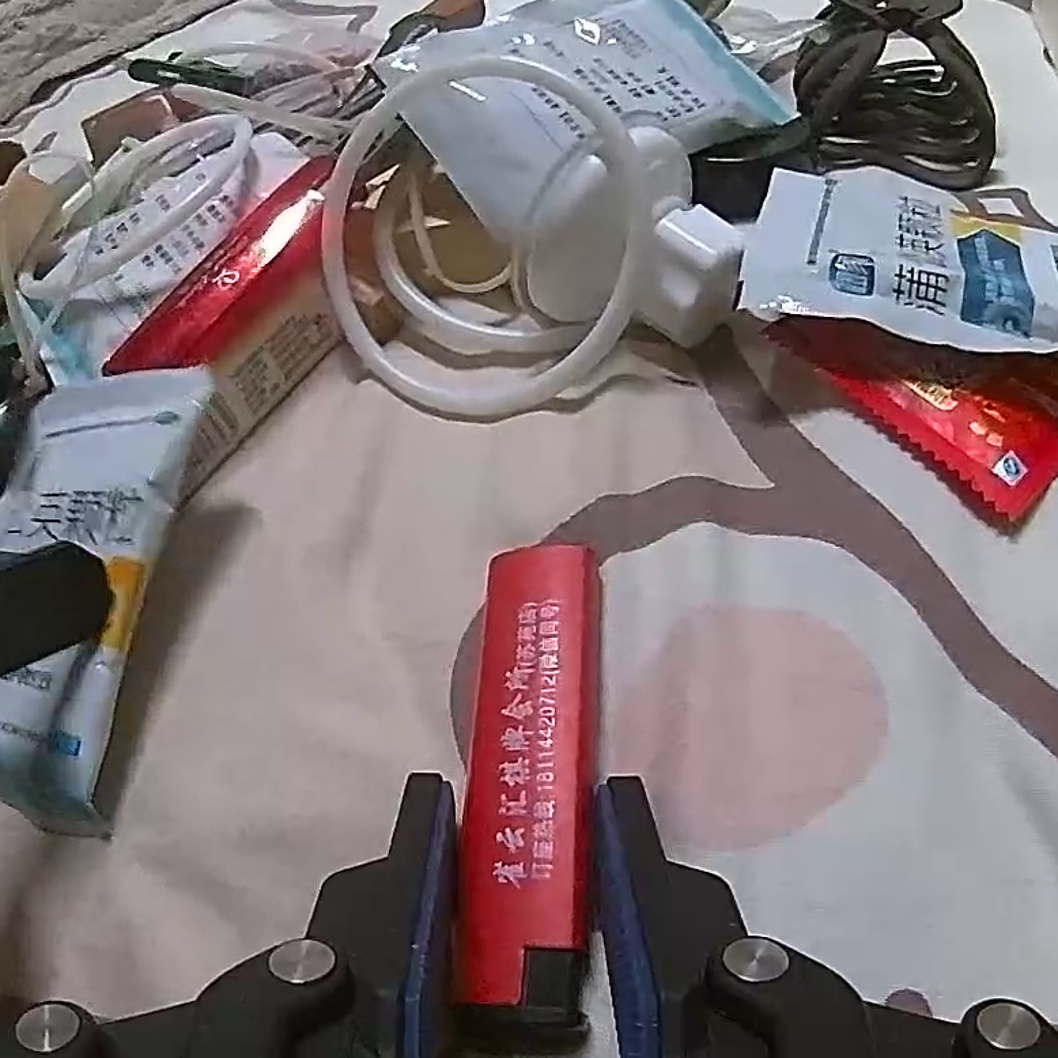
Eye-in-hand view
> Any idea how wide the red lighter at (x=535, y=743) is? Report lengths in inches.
About 0.7 in
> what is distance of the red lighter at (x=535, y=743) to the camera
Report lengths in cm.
About 12.0 cm
